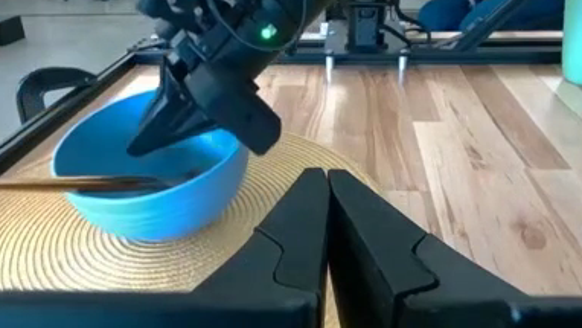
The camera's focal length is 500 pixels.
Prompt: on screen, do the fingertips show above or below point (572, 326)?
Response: The fingertips appear above point (572, 326) in the image.

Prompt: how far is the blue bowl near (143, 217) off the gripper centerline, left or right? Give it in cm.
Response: Just about 11.0 cm to the left.

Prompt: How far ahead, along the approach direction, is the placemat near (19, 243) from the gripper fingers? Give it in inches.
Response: 9.2 in or so.

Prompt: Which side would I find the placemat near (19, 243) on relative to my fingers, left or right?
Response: Left, judging by the image.

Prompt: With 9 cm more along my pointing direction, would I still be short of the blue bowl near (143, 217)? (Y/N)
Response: Y

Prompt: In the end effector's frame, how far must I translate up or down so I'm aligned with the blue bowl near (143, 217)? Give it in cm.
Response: Move 12.9 cm down.

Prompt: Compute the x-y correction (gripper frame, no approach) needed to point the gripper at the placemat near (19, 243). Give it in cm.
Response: Move 22.6 cm to the left and 17.7 cm down.

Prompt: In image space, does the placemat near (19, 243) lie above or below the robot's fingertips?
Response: In the photo, the placemat near (19, 243) is below the robot's fingertips.

